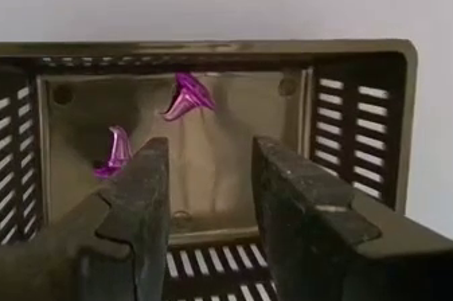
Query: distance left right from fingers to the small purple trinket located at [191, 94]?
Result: Left: 0.2cm.
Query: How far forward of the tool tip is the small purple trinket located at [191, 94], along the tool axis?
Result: 8.4cm.
